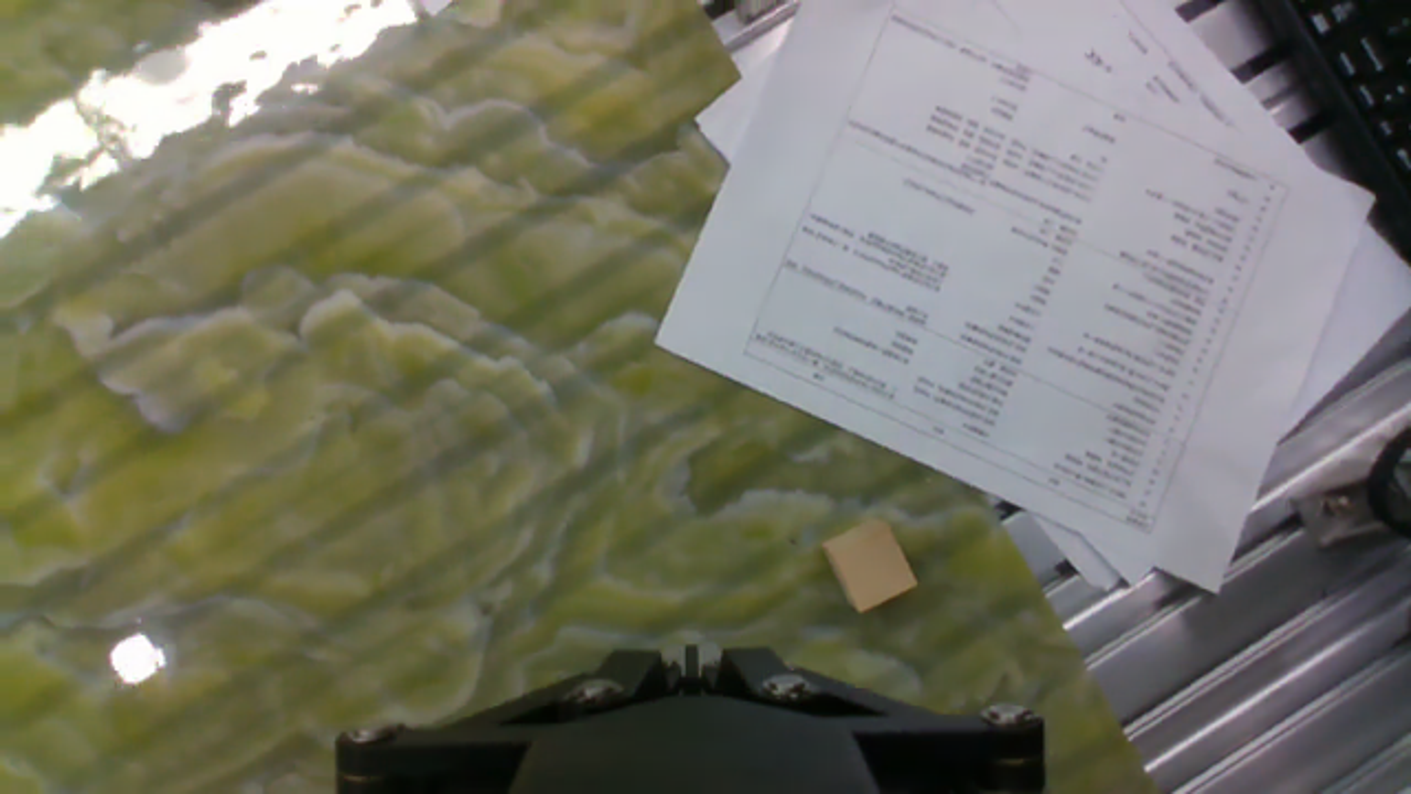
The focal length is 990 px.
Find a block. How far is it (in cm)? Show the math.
Position in the image: (869, 563)
Opposite edges: (852, 529), (887, 600)
Apparent size = √((887 - 852)² + (600 - 529)²) = 79 px
True size ≈ 3.7 cm
Depth = focal length · true size / apparent size = 990 · 3.7 / 79 = 46.4 cm
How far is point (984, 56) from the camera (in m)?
0.486
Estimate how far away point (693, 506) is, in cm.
47.5
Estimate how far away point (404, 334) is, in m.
0.471
